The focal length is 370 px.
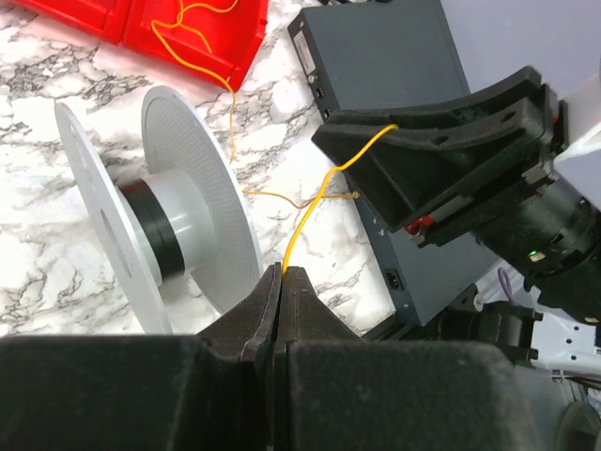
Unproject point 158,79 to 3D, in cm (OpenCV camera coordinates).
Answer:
(-15.5, -16.1, 39.1)

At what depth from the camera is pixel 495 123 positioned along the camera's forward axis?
0.172 m

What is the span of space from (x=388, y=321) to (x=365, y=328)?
0.043 m

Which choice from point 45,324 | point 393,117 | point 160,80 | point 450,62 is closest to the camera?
point 393,117

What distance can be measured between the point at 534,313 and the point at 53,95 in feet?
1.930

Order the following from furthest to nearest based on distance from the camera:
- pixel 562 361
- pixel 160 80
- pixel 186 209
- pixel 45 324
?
pixel 562 361 > pixel 160 80 > pixel 45 324 > pixel 186 209

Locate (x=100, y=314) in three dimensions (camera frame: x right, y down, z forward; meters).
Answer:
(-0.192, 0.079, 0.344)

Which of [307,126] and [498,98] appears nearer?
[498,98]

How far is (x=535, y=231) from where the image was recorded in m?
0.200

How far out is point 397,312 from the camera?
1.760ft

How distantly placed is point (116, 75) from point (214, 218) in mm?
225

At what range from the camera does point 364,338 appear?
0.507 metres

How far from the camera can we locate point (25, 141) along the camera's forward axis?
32.6cm

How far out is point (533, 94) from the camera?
19.1cm

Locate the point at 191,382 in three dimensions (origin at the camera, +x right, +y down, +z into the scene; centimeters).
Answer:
(-1.2, 1.6, 3.8)

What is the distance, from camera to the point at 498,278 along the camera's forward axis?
2.228 ft

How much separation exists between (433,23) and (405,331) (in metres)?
0.483

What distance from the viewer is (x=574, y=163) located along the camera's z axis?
63.5 centimetres

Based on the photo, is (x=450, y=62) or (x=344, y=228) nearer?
(x=344, y=228)

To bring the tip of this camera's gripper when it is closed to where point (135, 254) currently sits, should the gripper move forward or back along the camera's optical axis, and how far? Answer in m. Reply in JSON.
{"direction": "forward", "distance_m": 0.034}

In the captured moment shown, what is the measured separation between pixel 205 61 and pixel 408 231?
28.2 cm

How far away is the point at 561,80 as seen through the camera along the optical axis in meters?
0.602

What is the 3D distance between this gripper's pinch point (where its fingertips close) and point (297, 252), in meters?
0.314

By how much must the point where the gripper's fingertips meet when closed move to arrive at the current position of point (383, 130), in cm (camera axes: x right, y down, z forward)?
(5.3, -7.6, 6.2)

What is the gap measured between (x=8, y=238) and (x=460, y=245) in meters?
0.556

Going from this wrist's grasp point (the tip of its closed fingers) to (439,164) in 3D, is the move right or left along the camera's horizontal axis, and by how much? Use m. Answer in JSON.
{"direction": "right", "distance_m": 0.082}

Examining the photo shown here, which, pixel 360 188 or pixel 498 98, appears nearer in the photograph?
pixel 498 98
